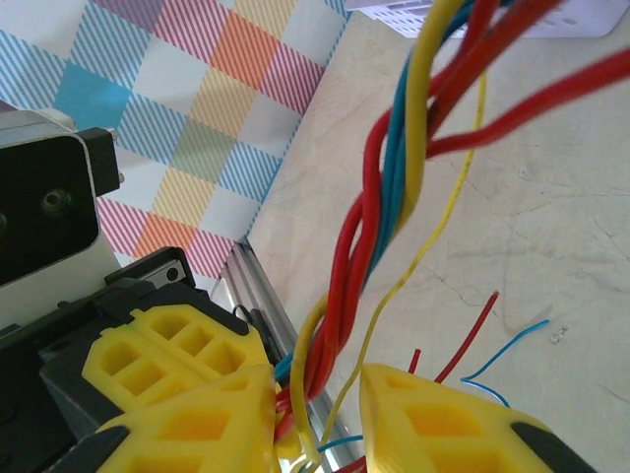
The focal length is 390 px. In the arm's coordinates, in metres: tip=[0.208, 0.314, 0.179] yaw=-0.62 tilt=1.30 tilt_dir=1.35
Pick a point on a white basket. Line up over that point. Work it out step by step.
White basket: at (578, 19)
Spot straight below the gripper: (316, 383)
Gap right in the image: about 0.082 m
Gap up in the image: about 0.214 m
Image right, in the arm's axes = (cos(yaw), sin(yaw)) = (cos(-0.62), sin(-0.62)) = (0.814, -0.581)
Image up, in the arm's axes = (-sin(yaw), cos(yaw)) = (0.581, 0.814)
Move = gap right * image right + gap up * image up = 0.082 * (0.814, -0.581) + 0.214 * (0.581, 0.814) = (0.191, 0.127) m
New position = tip + move = (0.208, 0.314) + (0.191, 0.127) = (0.399, 0.441) m
Distance to move = sqrt(0.191^2 + 0.127^2) = 0.229 m
Already lined up (within 0.02 m)? 0.229 >= 0.02, so no
